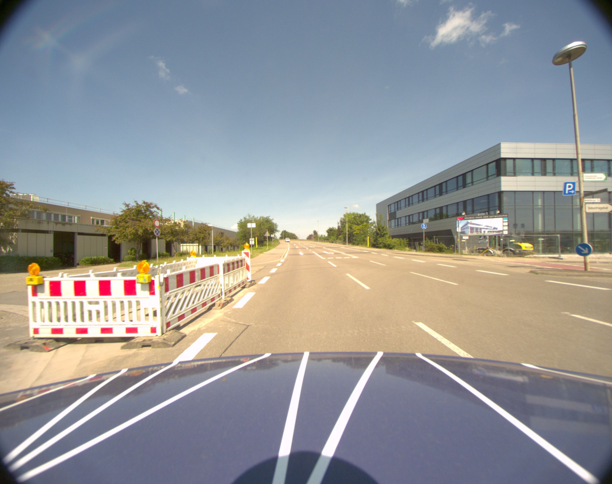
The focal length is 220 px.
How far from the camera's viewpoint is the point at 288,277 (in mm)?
10132

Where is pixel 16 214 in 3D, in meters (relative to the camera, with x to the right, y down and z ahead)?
(-18.02, -1.73, 13.65)

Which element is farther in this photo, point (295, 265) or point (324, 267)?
point (295, 265)

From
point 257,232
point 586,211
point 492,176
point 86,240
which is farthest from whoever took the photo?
point 257,232

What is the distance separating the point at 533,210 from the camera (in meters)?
28.7

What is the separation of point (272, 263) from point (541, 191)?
3631 centimetres

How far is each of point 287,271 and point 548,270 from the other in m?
14.5

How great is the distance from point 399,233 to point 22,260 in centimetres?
5901

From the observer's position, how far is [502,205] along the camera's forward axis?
93.6ft

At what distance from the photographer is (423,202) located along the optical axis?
44.9 metres

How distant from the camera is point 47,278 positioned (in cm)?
1173

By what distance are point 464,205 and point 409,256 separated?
796 inches

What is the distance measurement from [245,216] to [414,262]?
39623 mm

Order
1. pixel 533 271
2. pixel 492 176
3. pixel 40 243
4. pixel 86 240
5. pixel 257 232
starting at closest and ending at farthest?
pixel 533 271 → pixel 40 243 → pixel 86 240 → pixel 492 176 → pixel 257 232

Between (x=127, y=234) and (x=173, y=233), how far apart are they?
31.3ft

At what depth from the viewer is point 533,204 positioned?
2859 cm

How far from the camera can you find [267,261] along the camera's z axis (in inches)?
720

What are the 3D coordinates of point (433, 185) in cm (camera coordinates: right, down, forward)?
(2453, -1076, 4165)

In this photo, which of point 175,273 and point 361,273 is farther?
point 361,273

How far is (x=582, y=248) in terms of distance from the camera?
9.65 m

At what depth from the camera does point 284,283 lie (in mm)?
8858

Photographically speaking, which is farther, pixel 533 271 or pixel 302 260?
pixel 302 260

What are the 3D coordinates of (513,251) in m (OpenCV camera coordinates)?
(21.44, 0.96, 22.41)
